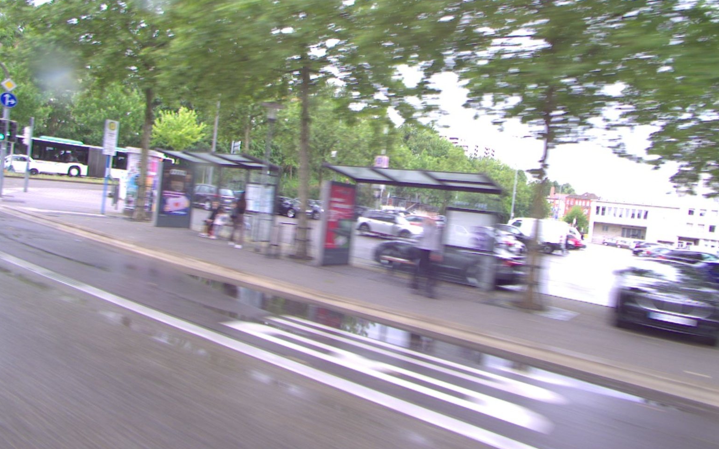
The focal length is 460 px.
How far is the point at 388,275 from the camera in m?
13.1

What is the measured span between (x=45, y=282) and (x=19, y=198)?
1794cm

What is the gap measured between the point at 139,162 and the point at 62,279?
555 inches

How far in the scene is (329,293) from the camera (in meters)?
8.83

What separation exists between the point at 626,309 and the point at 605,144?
4.32 m

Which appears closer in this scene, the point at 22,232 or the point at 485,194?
the point at 485,194

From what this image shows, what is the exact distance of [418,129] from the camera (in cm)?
1384

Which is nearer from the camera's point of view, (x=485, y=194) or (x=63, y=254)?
(x=63, y=254)

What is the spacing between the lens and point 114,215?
65.7 feet

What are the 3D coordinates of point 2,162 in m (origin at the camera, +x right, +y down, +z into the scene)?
(-25.97, -4.35, 35.06)

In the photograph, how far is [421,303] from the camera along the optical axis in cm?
879

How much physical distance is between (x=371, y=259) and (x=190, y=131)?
33.3 m

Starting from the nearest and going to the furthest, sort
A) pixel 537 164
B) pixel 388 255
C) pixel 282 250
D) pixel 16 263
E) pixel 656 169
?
pixel 16 263
pixel 537 164
pixel 388 255
pixel 282 250
pixel 656 169

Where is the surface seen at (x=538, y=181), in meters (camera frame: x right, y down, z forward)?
(4.00, -0.92, 10.04)

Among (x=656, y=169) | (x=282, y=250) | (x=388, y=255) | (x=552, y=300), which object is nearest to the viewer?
(x=552, y=300)

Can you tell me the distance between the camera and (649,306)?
26.6 ft

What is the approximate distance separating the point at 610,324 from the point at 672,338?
1144 millimetres

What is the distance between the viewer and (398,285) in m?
11.3

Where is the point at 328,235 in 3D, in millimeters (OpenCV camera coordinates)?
(-855, 293, 12864)

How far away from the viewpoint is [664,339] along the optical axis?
8236 millimetres

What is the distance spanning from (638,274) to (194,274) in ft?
33.7

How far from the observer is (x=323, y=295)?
8.53m

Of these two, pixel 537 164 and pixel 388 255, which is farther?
pixel 388 255
